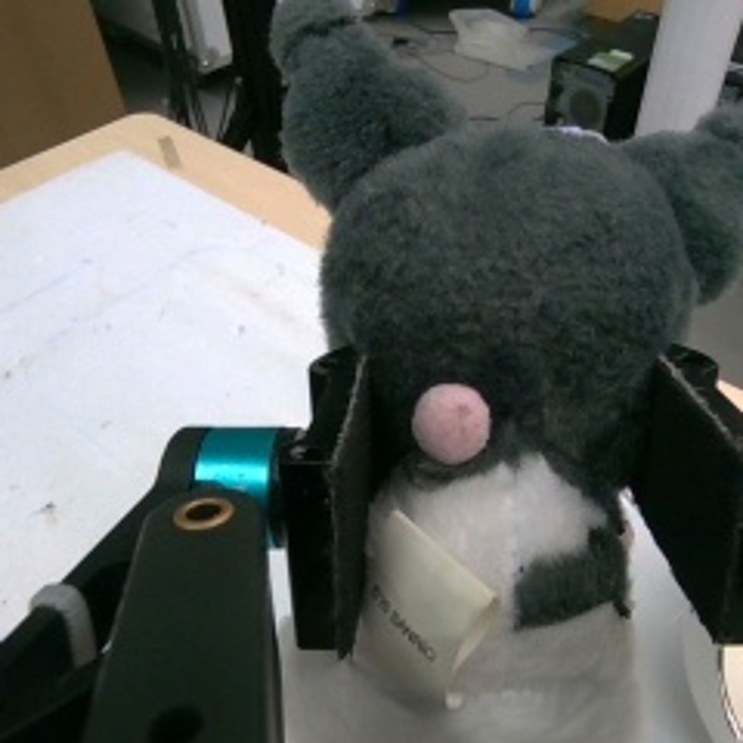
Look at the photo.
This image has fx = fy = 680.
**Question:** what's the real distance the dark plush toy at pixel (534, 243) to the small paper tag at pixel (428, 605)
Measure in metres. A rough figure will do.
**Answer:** Roughly 0.05 m.

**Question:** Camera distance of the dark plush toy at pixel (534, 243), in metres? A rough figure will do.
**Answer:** Estimated at 0.08 m.

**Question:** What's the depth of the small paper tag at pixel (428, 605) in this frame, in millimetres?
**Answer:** Its depth is about 80 mm.

